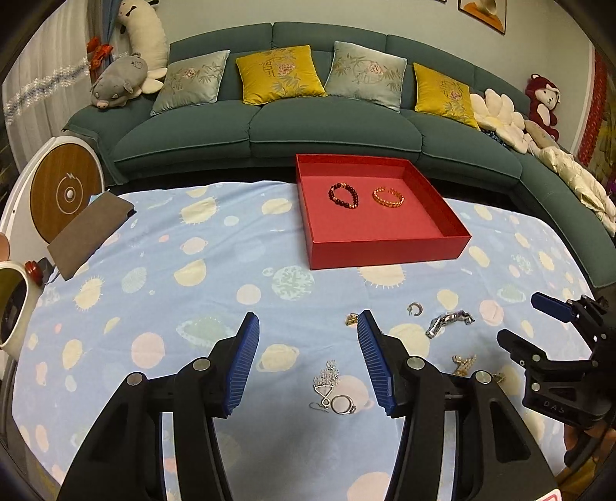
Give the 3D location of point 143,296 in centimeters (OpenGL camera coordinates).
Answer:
(-21.9, -5.0, -25.8)

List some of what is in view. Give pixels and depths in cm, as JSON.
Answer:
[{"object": "red tray", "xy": [389, 252], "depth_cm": 29.4}]

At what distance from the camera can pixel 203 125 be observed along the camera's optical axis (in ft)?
2.608

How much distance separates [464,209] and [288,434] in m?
0.507

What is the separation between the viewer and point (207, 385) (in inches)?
2.59

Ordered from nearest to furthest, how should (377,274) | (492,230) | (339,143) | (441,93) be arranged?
(377,274) → (492,230) → (339,143) → (441,93)

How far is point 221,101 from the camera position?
1.013 metres

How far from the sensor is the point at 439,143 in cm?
82.6

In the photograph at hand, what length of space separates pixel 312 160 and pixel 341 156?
57 mm

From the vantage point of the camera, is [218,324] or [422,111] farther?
[422,111]

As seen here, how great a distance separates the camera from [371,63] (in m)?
0.917

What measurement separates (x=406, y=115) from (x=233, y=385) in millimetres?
1298

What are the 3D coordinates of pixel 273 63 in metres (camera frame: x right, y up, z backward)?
(-0.186, 1.006, -0.916)

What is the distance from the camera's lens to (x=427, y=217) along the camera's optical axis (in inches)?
15.47

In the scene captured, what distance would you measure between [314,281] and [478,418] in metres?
0.253

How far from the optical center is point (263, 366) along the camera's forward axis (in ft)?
0.720

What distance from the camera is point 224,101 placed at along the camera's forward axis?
995mm

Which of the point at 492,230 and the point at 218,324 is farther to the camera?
the point at 492,230
